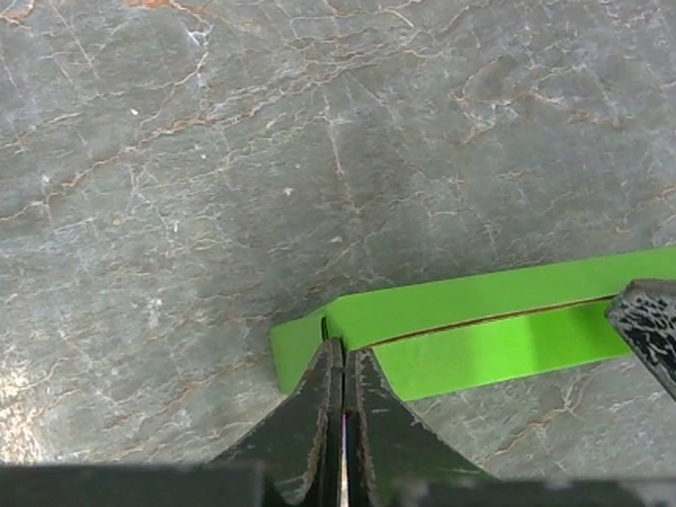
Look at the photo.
### Say whether the spot at (138, 164) sits closer to the lens than the spot at (548, 36) does. Write 1 for yes and 0 for no.
1

### Compared with the spot at (394, 272), is the spot at (410, 330) closer to the camera? Write 1 for yes and 0 for no.
1

### Work out how far the spot at (99, 404) is from the camera's viewpoint. Tell me briefly.
About 20.9 cm.

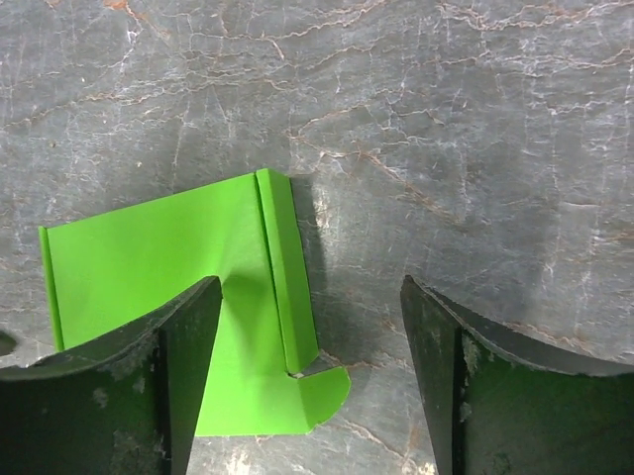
### Say whether the spot at (582, 331) sits closer to the lens than the spot at (119, 317) does. Write 1 for yes and 0 for no.
1

### Work out how far the spot at (393, 23) is from the camera's viewpoint. Tell me briefly.
About 15.9 cm.

